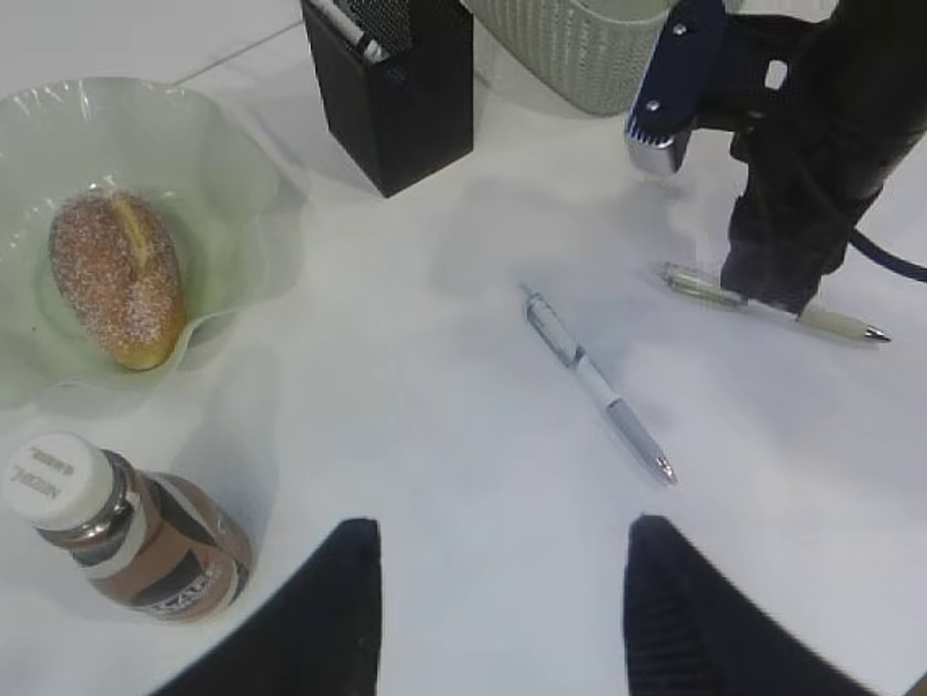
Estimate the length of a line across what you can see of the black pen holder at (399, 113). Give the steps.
Physical size ≈ 9.6 cm
Edge pixels: (322, 98), (472, 98)
Size in the image = 472 − 322 = 150 px
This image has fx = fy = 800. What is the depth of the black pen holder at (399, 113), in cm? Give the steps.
Depth = focal length × physical size ÷ size in the image = 800 × 9.6 ÷ 150 = 51.2 cm
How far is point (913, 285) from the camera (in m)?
0.502
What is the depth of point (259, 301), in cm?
49.0
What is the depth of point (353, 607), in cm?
9.7
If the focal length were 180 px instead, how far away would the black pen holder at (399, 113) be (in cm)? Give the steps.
Depth = focal length × physical size ÷ size in the image = 180 × 9.6 ÷ 150 = 11.5 cm
